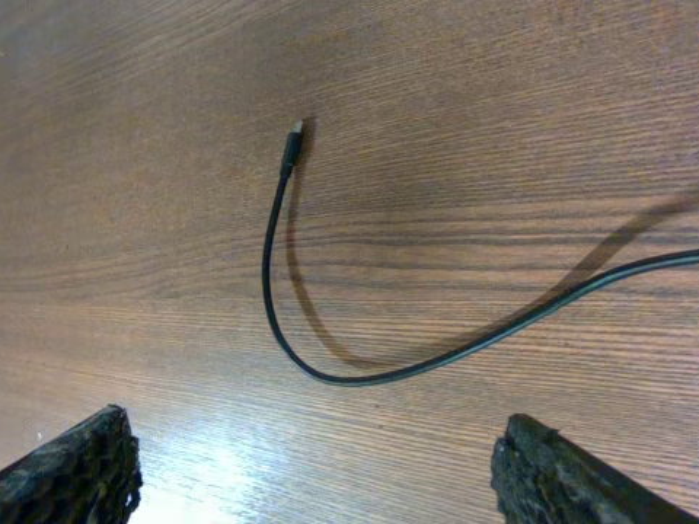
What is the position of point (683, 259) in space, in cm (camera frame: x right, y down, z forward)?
(12.0, -0.1, 17.6)

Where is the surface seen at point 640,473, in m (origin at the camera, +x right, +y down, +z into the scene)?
(0.108, 0.079, 0.181)

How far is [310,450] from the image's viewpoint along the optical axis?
0.256 meters

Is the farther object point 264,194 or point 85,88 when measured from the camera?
point 85,88

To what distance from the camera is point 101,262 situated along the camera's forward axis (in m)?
0.366

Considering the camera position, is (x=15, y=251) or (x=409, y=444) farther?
(x=15, y=251)

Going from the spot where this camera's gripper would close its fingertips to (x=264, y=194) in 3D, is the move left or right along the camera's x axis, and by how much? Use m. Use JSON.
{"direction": "left", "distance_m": 0.045}

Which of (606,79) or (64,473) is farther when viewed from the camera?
(606,79)

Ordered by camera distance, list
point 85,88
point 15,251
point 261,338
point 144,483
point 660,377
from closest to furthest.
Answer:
point 660,377 → point 261,338 → point 144,483 → point 85,88 → point 15,251

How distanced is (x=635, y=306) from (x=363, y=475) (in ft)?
0.481

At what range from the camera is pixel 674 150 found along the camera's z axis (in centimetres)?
17.9

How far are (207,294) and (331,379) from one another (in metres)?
0.109

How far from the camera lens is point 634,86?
187mm

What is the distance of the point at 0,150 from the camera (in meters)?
0.471

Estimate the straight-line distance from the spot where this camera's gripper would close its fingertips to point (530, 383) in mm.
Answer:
135

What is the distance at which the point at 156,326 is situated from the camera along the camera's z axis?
1.071 feet

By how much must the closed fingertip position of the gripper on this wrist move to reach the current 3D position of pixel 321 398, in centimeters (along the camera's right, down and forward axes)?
(-0.9, 3.9, 15.9)

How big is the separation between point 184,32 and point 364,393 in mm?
273

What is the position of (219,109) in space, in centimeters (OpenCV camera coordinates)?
(-8.5, -9.9, 30.3)

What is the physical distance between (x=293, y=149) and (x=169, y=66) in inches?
5.66

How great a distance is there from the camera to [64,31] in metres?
0.412

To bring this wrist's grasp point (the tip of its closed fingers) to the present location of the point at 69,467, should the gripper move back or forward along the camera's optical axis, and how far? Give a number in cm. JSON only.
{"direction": "back", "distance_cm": 2.6}

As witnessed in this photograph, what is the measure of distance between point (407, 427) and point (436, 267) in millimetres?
78

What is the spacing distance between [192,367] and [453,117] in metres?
0.221

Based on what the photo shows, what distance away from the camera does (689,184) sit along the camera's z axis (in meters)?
0.177

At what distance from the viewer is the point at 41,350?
41.0 centimetres

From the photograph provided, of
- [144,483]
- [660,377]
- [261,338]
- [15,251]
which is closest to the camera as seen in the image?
[660,377]
